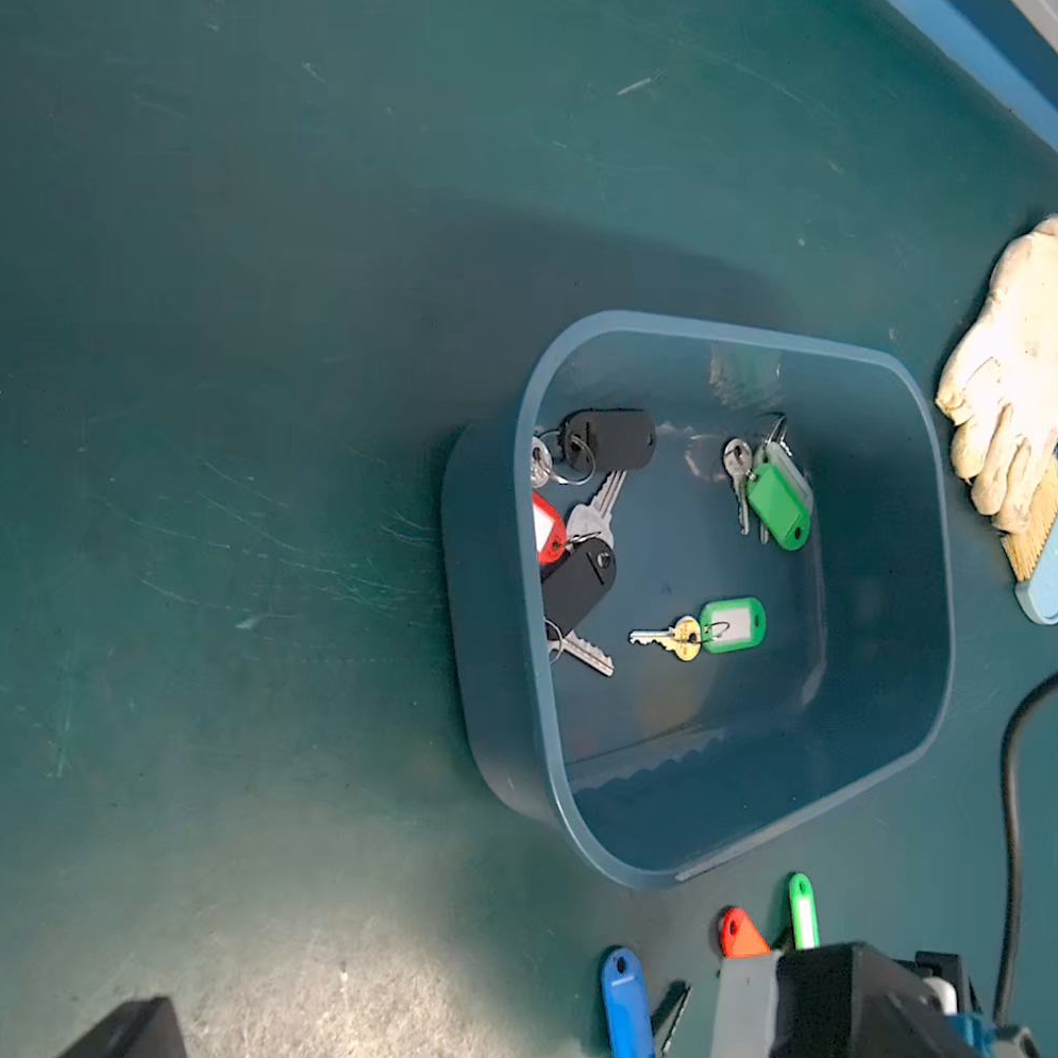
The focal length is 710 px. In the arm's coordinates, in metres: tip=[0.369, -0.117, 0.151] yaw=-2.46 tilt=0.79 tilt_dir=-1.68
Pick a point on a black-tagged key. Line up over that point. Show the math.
Black-tagged key: pixel (606, 438)
Going straight down, the gripper lands at: (243, 796)
Offset right in the picture ≈ 0.134 m
Offset up in the picture ≈ 0.115 m
Picture right, in the arm's axes = (cos(yaw), sin(yaw)) = (cos(-2.46), sin(-2.46)) = (-0.777, -0.630)
Picture up, in the arm's axes = (-sin(yaw), cos(yaw)) = (0.630, -0.777)
Move = offset right · picture right + offset up · picture up = 0.134 · (-0.777, -0.630) + 0.115 · (0.630, -0.777) = (-0.032, -0.174) m
Goal = tip + move = (0.369, -0.117) + (-0.032, -0.174) = (0.337, -0.291) m
Length of the move = √((-0.032)² + (-0.174)²) = 0.177 m
Lined up before moving (within 0.02 m)? 0.177 ≥ 0.02, so no
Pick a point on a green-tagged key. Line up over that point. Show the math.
Green-tagged key: pixel (734, 620)
Going straight down, the gripper lands at: (243, 796)
Offset right in the picture ≈ 0.215 m
Offset up in the picture ≈ 0.047 m
Picture right, in the arm's axes = (cos(yaw), sin(yaw)) = (cos(-2.46), sin(-2.46)) = (-0.777, -0.630)
Picture up, in the arm's axes = (-sin(yaw), cos(yaw)) = (0.630, -0.777)
Move = offset right · picture right + offset up · picture up = 0.215 · (-0.777, -0.630) + 0.047 · (0.630, -0.777) = (-0.137, -0.172) m
Goal = tip + move = (0.369, -0.117) + (-0.137, -0.172) = (0.232, -0.289) m
Length of the move = √((-0.137)² + (-0.172)²) = 0.220 m
Lined up before moving (within 0.02 m)? 0.220 ≥ 0.02, so no
